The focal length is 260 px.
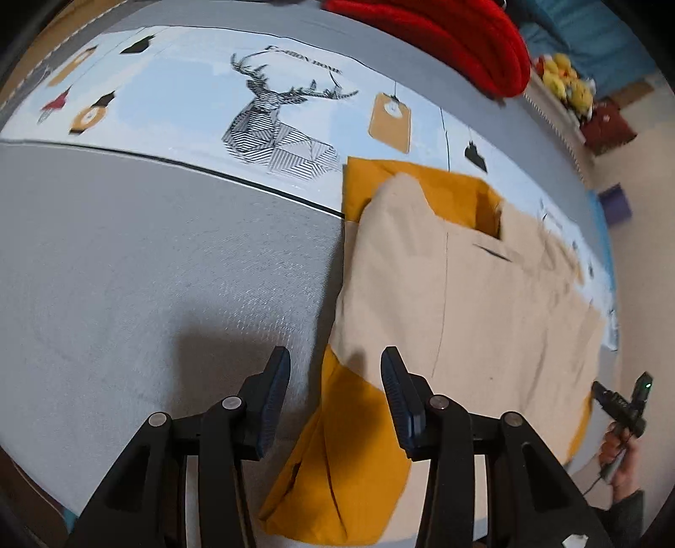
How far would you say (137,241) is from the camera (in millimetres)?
161

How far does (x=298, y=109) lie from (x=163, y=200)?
175mm

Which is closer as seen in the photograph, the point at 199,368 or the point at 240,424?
the point at 240,424

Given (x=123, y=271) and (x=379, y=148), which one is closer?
(x=123, y=271)

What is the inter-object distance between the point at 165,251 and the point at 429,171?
10.86 inches

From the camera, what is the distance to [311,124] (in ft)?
0.793

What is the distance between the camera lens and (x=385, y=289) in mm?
179

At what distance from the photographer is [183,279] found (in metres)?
0.171

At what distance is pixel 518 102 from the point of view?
622 millimetres

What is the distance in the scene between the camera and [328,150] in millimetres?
241

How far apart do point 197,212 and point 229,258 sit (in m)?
0.050

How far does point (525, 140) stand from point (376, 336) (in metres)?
0.737

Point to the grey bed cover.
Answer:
[147, 261]

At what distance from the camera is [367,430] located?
14.7 cm

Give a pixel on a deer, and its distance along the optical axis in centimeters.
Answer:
[278, 122], 22.8 centimeters

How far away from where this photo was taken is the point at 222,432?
0.062 m

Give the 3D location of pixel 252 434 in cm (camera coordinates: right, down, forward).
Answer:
(-2.6, 4.5, 6.7)

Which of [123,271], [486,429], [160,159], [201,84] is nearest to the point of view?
[486,429]

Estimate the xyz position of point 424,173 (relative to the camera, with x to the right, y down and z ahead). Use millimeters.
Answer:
(97, -126, 259)
